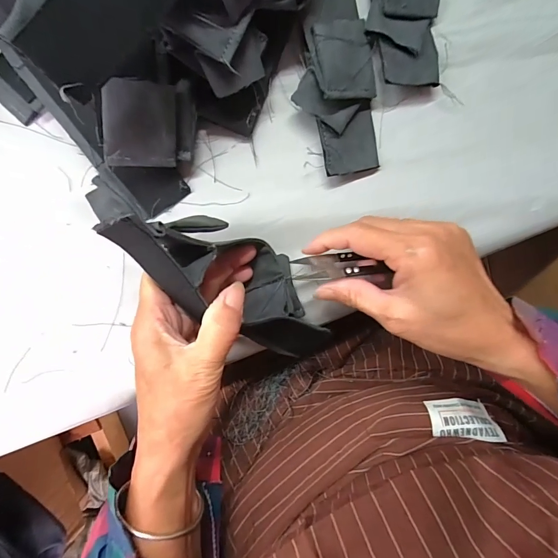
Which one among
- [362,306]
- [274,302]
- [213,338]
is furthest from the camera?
[274,302]

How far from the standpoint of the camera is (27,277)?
27.1cm

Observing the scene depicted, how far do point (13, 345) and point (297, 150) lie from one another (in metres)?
0.268

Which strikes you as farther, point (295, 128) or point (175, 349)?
point (295, 128)

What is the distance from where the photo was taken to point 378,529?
16.8 cm

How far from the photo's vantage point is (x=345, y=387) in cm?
34.6

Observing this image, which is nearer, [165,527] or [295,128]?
[165,527]

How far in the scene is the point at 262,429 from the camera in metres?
0.339

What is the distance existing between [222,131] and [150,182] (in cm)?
6.7

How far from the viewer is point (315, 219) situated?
273mm

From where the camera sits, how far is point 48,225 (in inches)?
10.69

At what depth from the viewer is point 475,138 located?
0.902 feet

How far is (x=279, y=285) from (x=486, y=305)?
13.3 cm

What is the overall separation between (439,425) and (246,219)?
8.65 inches

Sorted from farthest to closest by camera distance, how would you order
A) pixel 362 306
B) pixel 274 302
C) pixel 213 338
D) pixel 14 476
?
pixel 14 476 > pixel 274 302 > pixel 362 306 > pixel 213 338

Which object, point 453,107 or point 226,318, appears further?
point 453,107

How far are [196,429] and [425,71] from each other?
289 millimetres

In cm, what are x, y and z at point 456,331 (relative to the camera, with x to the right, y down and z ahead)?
(10.5, 3.1, 20.8)

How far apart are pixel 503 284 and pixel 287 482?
0.366m

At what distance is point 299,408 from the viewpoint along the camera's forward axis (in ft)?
1.121

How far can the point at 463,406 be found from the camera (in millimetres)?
288

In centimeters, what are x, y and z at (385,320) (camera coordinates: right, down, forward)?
(6.7, 2.6, 22.2)

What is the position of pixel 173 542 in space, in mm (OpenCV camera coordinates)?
(-65, 162, 216)
